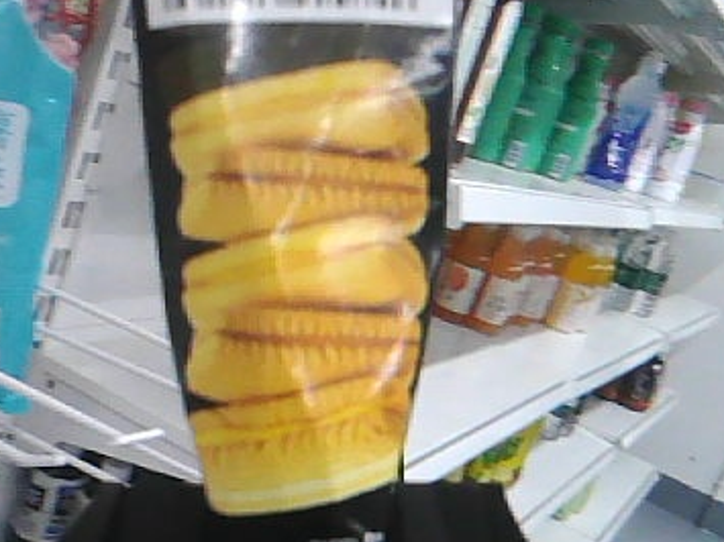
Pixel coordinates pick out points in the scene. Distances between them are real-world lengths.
spatial distance the spot at pixel x=176, y=318 to the spot at pixel x=207, y=416 = 0.4 inches
Euclidean distance the spot at pixel x=264, y=115 to the spot at pixel x=19, y=143 = 23.9 inches
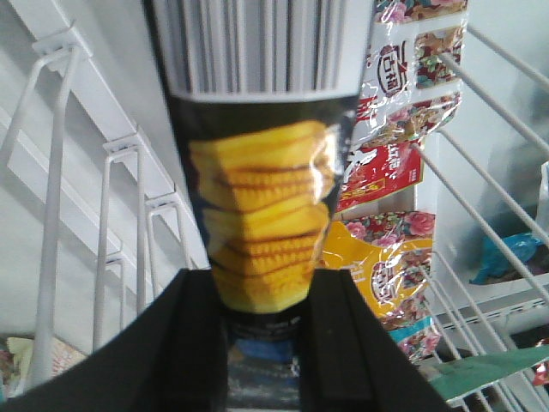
spatial distance the spot at pixel x=300, y=390 to the spot at pixel x=268, y=269 = 1.4 inches
Euclidean distance the spot at pixel x=513, y=174 to the spot at pixel x=323, y=193 = 23.7 inches
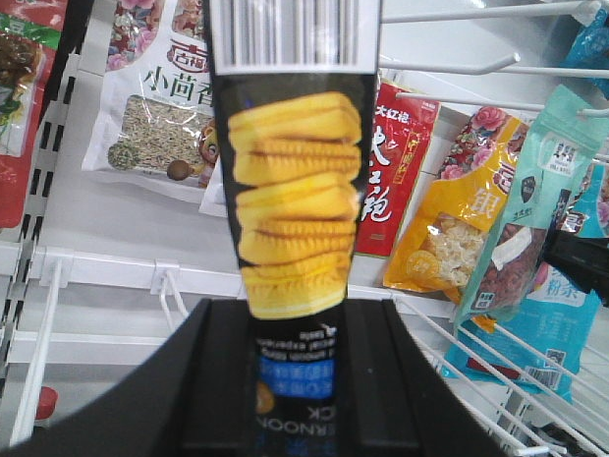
spatial distance the spot at pixel x=81, y=198 to the spot at pixel x=100, y=414 = 18.5 inches
Euclidean distance the spot at pixel x=34, y=171 to the spot at pixel x=260, y=194 = 18.4 inches
